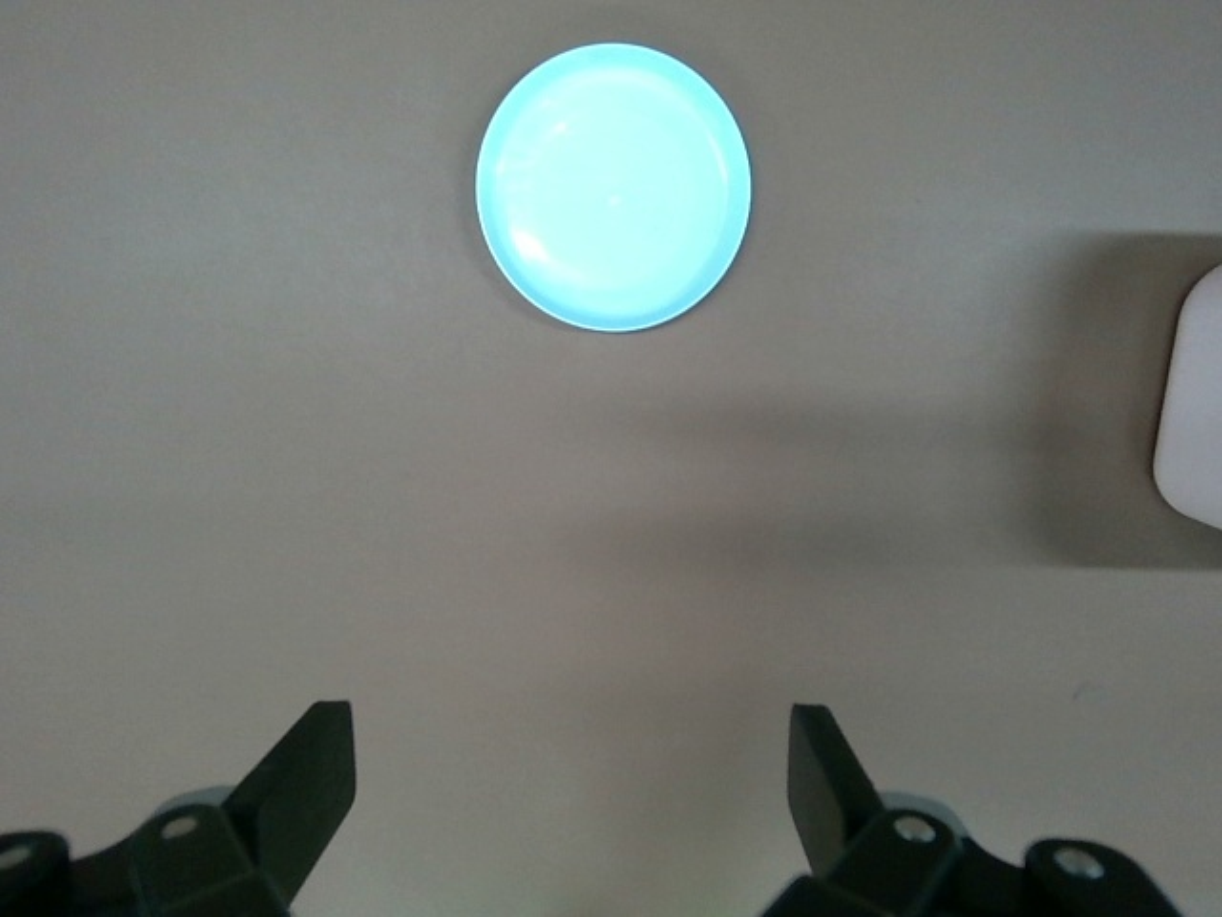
Input: Quick check: the light blue plate at 613,172 wider than 30 centimeters? Reply YES or NO.
Output: NO.
